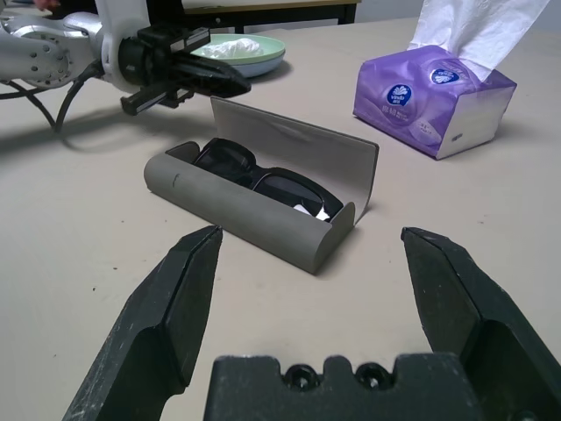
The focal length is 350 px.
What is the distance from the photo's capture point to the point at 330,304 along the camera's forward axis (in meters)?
0.188

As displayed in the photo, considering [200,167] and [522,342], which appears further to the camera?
[200,167]

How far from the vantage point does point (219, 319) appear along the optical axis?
178 mm

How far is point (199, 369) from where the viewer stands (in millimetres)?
157

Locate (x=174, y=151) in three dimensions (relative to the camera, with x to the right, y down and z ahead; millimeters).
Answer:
(-80, -46, 273)

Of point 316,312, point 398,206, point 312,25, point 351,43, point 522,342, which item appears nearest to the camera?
point 522,342

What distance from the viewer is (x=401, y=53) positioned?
0.353m

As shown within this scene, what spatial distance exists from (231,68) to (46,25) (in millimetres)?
165

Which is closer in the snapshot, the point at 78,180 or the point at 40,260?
the point at 40,260

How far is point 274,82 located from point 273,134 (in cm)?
24.2

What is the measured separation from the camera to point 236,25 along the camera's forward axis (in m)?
1.155

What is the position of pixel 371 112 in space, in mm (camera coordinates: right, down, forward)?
(101, -102, 367)

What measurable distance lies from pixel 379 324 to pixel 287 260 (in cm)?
6.4

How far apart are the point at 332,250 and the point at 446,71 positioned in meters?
0.209

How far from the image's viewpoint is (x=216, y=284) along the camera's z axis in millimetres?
197

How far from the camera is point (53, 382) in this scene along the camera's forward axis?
14.9 cm

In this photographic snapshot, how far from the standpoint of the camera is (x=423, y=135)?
32.1 cm

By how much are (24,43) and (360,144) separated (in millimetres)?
289

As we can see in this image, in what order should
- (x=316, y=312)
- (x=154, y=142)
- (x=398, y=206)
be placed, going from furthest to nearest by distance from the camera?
(x=154, y=142) > (x=398, y=206) > (x=316, y=312)

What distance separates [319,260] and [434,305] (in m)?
0.110

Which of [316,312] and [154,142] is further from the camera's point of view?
[154,142]

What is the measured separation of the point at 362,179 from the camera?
0.256 meters

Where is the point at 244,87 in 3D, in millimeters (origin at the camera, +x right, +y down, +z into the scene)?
(-27, -108, 308)
